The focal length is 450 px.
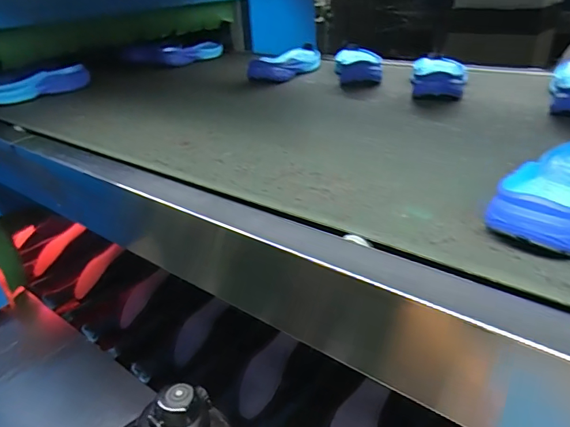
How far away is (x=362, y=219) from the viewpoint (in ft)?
1.32

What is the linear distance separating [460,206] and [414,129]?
0.23m

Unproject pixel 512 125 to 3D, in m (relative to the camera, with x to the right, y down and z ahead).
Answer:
(0.302, -0.116, 0.604)

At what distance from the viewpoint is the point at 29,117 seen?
777 mm

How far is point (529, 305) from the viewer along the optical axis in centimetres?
29.7

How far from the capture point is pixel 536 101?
2.330ft

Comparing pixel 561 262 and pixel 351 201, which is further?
pixel 351 201

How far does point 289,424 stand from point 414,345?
0.27 metres

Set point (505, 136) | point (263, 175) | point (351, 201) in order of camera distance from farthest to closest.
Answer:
point (505, 136)
point (263, 175)
point (351, 201)

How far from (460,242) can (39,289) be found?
2.993 ft

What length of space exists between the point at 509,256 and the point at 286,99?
0.56 meters

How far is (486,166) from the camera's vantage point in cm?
48.5

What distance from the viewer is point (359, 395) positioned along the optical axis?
2.237 feet

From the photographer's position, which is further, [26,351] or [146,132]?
[26,351]

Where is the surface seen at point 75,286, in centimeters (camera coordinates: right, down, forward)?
(-46.5, 16.3, 98.1)

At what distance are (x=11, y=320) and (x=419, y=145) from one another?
796mm

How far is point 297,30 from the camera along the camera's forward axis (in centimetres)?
133.5

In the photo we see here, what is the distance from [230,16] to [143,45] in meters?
0.27

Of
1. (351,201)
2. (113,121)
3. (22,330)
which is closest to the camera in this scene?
(351,201)

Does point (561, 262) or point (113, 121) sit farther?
point (113, 121)

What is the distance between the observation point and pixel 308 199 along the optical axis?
0.45 meters

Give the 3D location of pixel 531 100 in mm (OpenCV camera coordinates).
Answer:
(385, -175, 713)

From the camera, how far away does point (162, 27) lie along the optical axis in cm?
111.9
